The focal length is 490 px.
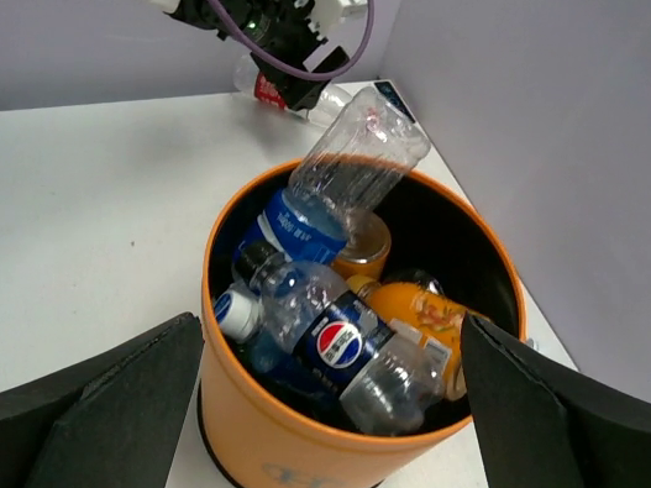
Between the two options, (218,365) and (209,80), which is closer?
(218,365)

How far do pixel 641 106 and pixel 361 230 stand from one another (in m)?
0.339

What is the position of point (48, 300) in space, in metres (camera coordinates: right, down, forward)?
(-0.299, 0.062, 0.533)

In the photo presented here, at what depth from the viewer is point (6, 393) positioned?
0.084 metres

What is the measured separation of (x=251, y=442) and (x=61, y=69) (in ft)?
2.000

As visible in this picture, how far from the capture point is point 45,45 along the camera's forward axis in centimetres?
66.4

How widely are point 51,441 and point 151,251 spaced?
54.5 centimetres

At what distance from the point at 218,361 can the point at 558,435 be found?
0.788 ft

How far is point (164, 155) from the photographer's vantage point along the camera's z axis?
2.249ft

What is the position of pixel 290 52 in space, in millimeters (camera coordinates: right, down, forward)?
(-40, -225, 585)

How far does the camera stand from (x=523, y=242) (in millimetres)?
668

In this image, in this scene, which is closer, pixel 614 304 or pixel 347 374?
pixel 347 374

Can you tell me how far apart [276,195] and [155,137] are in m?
0.415

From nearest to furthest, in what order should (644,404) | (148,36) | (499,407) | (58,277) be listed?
(644,404) → (499,407) → (58,277) → (148,36)

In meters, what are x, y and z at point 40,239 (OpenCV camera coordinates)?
(-0.330, -0.005, 0.574)

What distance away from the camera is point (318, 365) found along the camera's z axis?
0.939ft

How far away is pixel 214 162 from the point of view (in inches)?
27.36

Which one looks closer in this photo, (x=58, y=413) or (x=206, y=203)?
(x=58, y=413)

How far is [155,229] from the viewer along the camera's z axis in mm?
612

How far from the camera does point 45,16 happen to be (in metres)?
0.637

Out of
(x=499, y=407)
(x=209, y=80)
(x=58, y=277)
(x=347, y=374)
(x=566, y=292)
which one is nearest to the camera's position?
(x=499, y=407)

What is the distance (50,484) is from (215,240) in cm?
25.3

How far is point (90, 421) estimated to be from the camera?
86 millimetres
